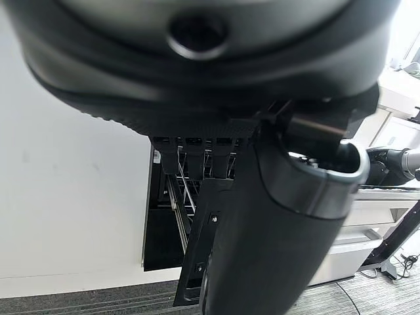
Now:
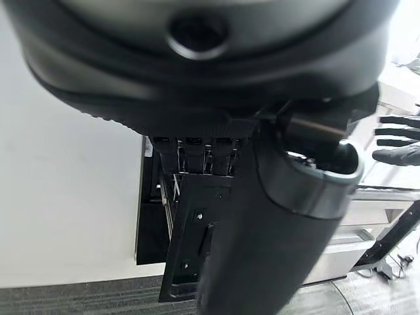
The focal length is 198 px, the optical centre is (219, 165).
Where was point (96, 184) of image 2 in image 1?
[105, 191]
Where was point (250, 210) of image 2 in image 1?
on the gripper
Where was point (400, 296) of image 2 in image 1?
[405, 296]
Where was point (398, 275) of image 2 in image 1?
[403, 275]
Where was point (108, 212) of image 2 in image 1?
[116, 219]
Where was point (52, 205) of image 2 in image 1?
[61, 213]
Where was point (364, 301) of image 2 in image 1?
[370, 302]
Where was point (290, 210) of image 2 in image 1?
on the gripper
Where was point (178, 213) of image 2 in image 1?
[193, 217]
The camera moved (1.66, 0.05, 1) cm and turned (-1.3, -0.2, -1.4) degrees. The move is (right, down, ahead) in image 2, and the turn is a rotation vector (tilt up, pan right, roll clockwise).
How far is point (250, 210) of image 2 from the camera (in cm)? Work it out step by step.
Match in image 1: it moves with the camera, so can't triangulate
Estimated depth: about 6.8 cm
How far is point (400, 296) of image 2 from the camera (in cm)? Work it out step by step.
Match in image 1: (405, 296)
Lens distortion: small
Corrected for the turn = (405, 296) rotated by (1.3, 0.2, 1.4) degrees = (400, 294)
Disparity in y = 294 - 296 = -2 px, too small to triangulate
Estimated depth: about 91.8 cm
